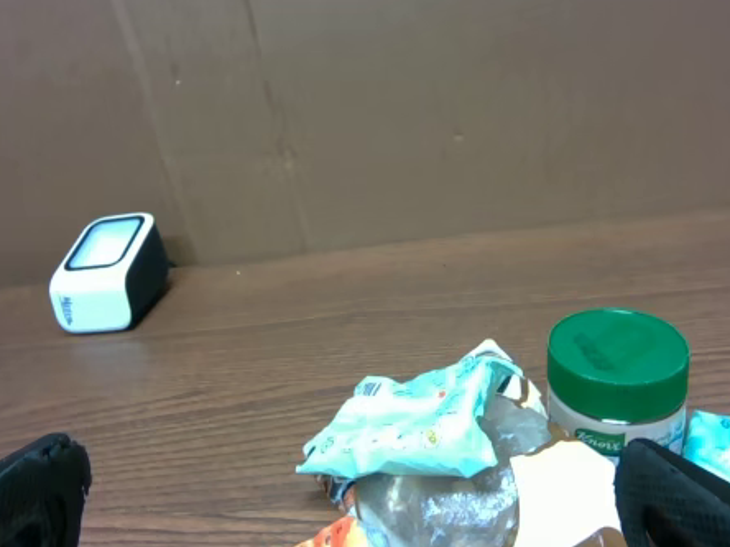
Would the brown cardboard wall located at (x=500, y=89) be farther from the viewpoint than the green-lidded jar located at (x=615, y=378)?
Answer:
Yes.
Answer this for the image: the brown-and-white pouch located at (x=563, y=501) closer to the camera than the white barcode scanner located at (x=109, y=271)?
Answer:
Yes.
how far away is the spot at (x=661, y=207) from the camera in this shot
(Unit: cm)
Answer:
57.7 cm.
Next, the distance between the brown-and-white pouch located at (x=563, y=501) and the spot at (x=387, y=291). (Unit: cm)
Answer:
31.6 cm.
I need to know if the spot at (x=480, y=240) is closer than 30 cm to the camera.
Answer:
No.
